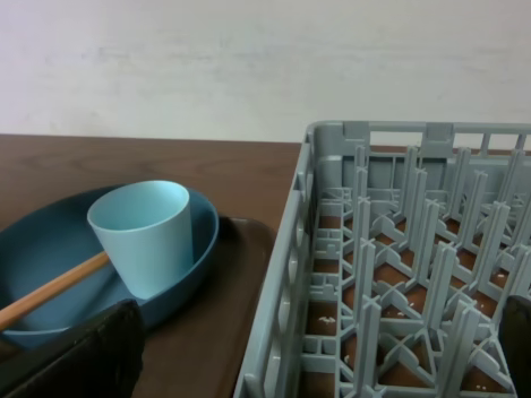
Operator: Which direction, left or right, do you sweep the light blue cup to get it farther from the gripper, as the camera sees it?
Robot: Left
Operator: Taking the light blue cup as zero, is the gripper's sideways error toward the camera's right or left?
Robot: Right
